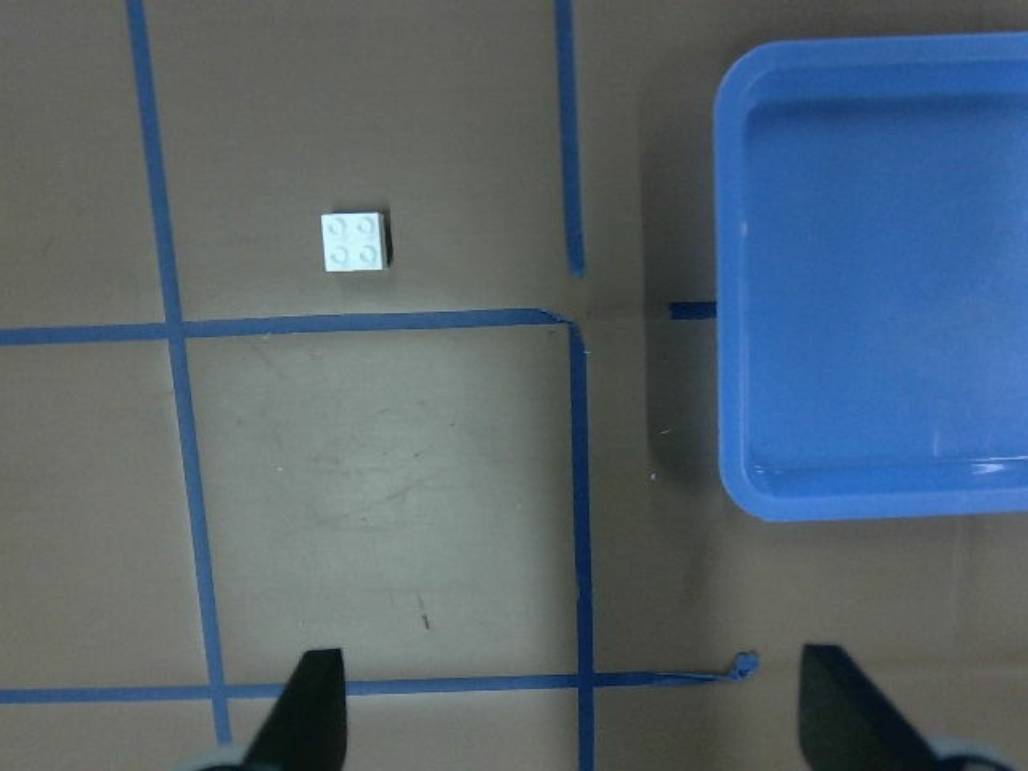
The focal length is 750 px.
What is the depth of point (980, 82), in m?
0.43
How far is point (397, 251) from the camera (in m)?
0.45
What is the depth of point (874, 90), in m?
0.43
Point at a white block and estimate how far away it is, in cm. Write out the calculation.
Position in the image: (355, 233)
Endpoints: (323, 241), (386, 241)
Size in the image = 386 − 323 = 63 px
True size ≈ 3.7 cm
Distance from the camera = focal length × true size ÷ size in the image = 750 × 3.7 ÷ 63 = 44.0 cm
